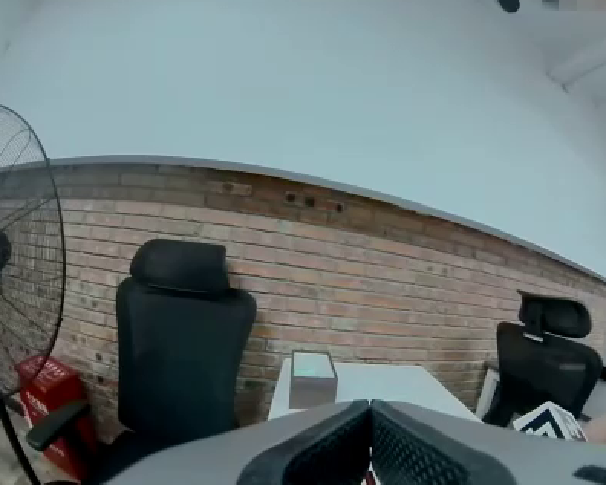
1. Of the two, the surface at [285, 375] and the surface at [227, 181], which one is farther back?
the surface at [227, 181]
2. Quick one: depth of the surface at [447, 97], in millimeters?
881 millimeters
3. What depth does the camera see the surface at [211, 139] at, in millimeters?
837 millimeters
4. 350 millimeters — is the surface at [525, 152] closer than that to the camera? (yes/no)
no
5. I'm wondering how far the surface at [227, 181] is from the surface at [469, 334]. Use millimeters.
1319 millimeters
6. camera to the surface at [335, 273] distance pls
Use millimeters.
925 millimeters
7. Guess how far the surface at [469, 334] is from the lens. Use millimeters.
891 millimeters
